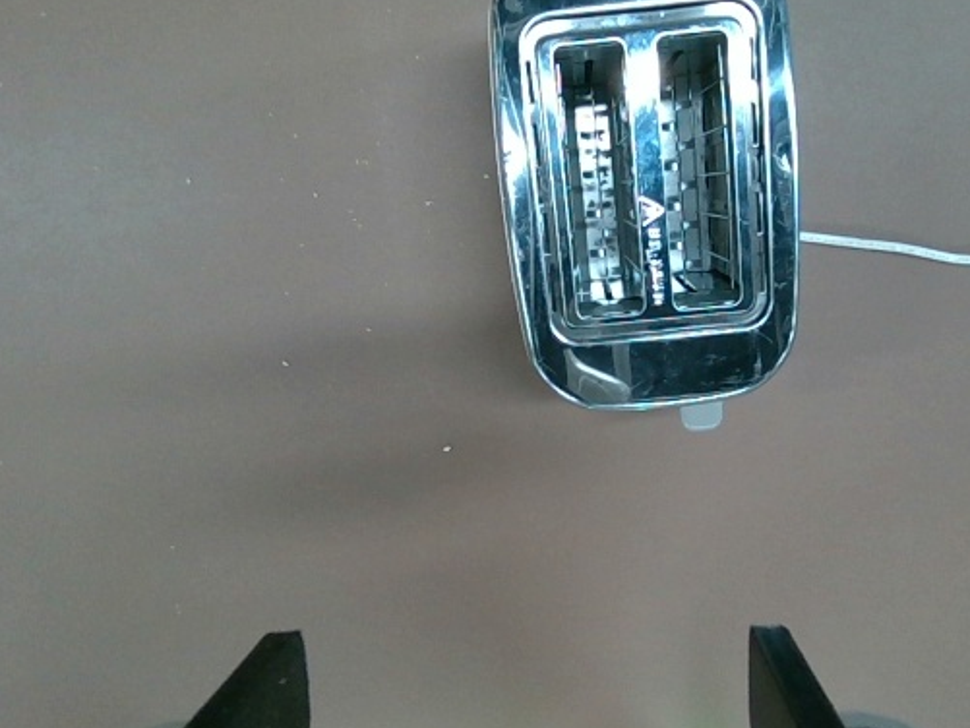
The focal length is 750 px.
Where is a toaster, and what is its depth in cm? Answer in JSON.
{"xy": [647, 161], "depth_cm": 38.2}
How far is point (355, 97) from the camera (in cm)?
54.9
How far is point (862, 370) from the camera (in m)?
0.593
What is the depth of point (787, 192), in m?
0.389
